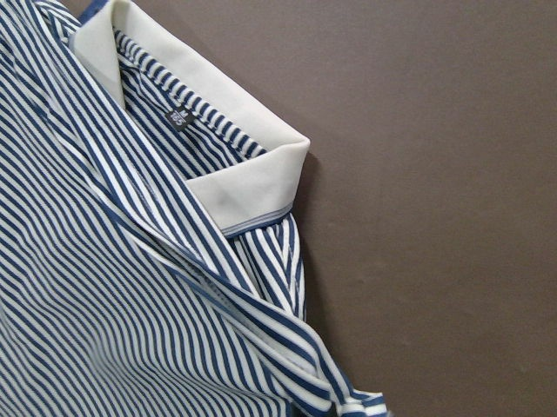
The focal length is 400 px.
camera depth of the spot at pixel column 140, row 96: 10.3 in.
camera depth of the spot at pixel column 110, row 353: 10.7 in.
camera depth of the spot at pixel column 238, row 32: 9.6 in.
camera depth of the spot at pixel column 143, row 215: 9.0 in.
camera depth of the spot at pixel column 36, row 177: 11.1 in.
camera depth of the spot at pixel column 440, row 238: 8.2 in.
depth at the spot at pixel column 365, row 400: 7.2 in.
